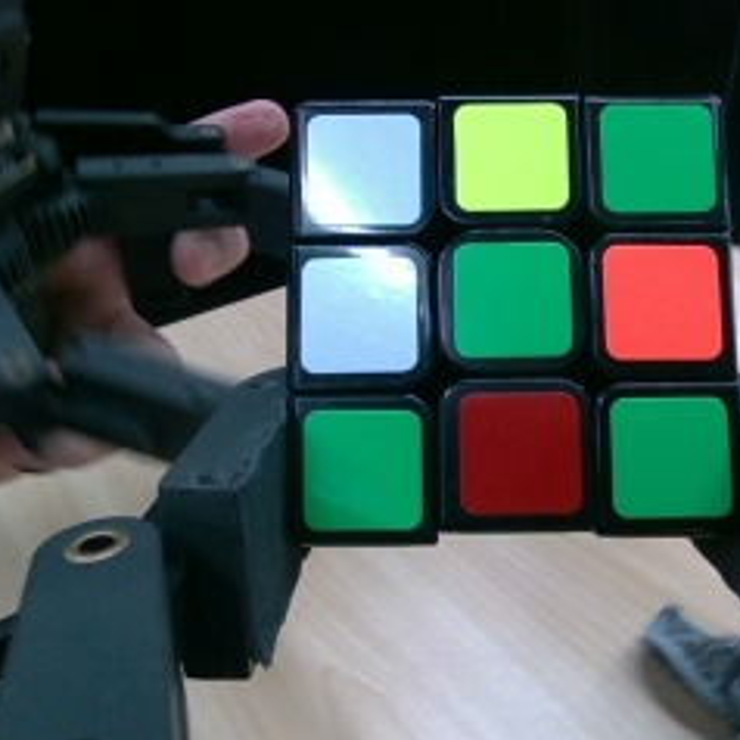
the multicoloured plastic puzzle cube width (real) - 0.054 m
